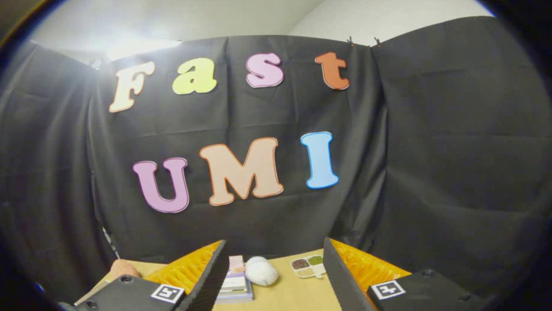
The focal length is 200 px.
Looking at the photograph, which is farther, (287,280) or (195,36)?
(195,36)

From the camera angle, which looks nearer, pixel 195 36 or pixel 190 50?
pixel 190 50

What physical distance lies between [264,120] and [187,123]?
1.202 ft

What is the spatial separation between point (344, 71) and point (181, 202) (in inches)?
47.53

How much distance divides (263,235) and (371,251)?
76.9 cm

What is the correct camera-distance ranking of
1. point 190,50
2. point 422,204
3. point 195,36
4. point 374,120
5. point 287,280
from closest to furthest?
point 287,280
point 422,204
point 190,50
point 374,120
point 195,36

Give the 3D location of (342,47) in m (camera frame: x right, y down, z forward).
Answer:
(0.411, -0.795, 1.021)

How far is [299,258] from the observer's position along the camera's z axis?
2.475 feet

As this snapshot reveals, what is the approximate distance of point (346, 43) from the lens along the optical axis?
3.377ft

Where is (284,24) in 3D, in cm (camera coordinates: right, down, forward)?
(13.6, -263.7, 270.7)

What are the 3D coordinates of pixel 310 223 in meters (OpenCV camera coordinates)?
(0.177, 0.400, 0.945)

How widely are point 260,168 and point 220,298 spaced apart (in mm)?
661

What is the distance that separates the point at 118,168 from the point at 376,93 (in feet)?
5.042

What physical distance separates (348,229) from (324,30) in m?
2.249

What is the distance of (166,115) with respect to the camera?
83.3 cm

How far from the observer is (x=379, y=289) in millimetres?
61

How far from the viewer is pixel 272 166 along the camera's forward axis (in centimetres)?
92.2

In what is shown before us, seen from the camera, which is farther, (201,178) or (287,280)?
(201,178)

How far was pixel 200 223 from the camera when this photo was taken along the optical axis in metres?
0.856

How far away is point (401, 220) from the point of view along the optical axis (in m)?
0.882

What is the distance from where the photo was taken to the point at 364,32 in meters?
1.128

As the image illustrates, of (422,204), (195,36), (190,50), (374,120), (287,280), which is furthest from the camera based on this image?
(195,36)

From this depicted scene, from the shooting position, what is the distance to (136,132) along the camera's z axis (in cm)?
80.3
